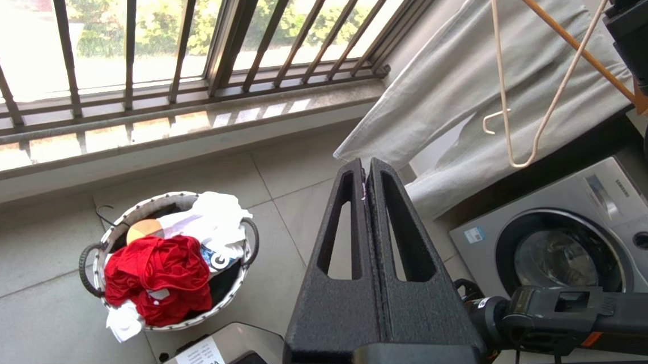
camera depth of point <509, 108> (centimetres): 78.3
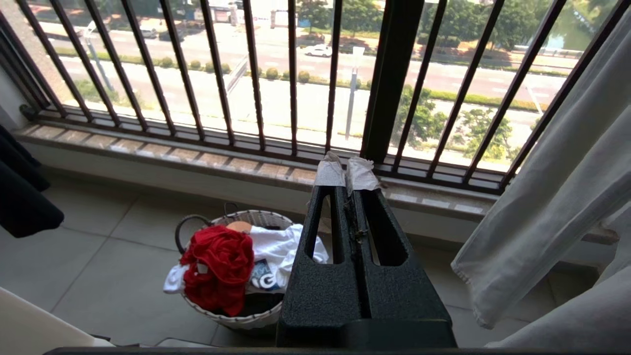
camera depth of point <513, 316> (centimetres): 108.6
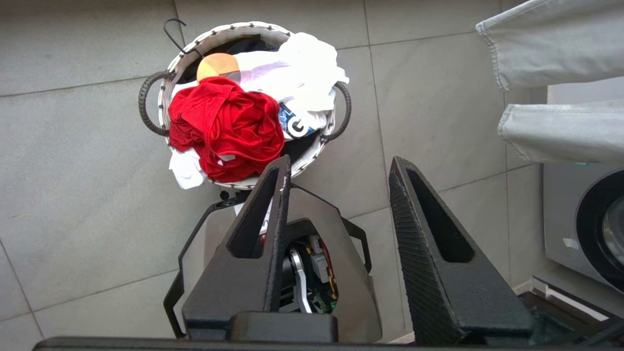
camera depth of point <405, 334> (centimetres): 146.6
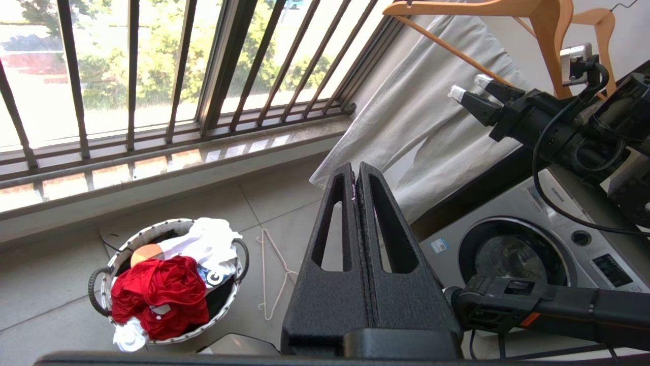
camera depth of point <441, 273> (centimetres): 183.0
